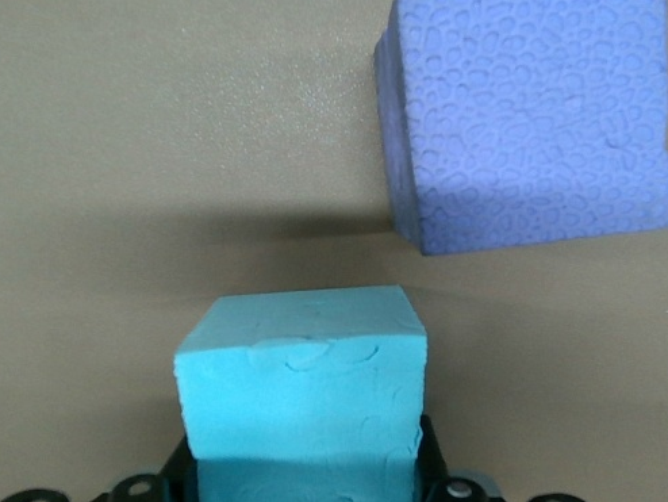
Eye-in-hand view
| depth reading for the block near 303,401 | 12.7 centimeters |
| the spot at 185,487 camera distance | 12.4 centimeters |
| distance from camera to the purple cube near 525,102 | 11.1 centimeters |
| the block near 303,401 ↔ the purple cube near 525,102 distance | 8.5 centimeters |
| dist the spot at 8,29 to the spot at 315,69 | 9.8 centimeters |
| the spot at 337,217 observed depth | 17.5 centimeters |
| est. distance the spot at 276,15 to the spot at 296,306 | 9.2 centimeters |
